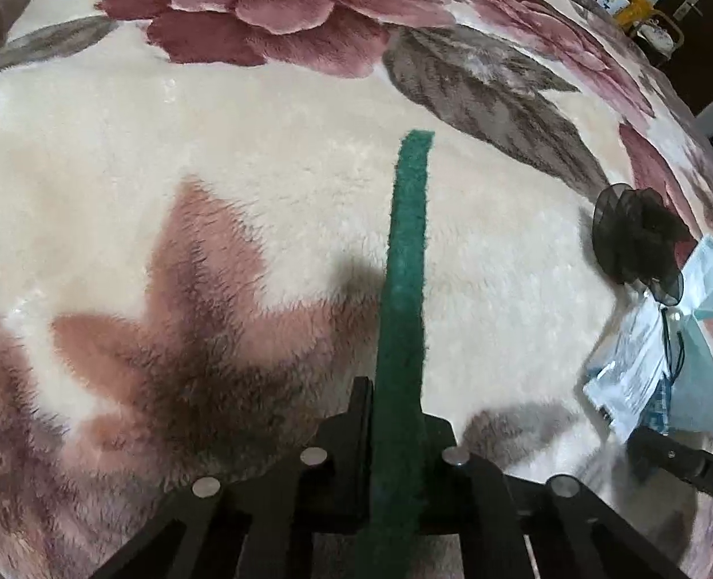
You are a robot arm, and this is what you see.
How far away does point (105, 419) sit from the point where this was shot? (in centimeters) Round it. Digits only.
11

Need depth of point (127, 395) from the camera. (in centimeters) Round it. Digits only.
12

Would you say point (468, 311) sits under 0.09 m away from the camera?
no

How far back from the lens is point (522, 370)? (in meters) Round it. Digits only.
0.17

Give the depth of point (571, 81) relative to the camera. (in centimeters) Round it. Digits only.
33

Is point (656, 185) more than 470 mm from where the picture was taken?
no

